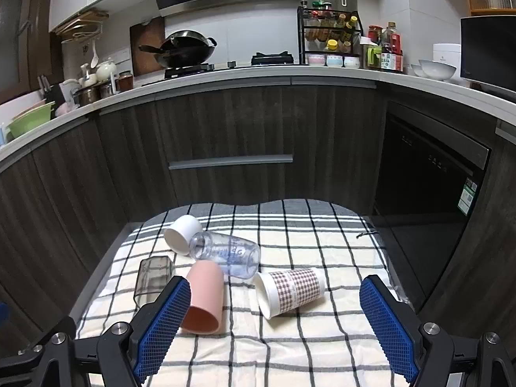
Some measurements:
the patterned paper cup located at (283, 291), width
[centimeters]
Approx. 5.7 centimeters
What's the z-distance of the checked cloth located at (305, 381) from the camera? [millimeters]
Approx. 259 millimeters
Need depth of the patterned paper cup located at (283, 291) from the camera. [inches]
Approx. 12.8 inches
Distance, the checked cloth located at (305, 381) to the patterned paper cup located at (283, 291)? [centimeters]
Approx. 13.3 centimeters
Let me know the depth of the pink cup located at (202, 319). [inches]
Approx. 13.1 inches
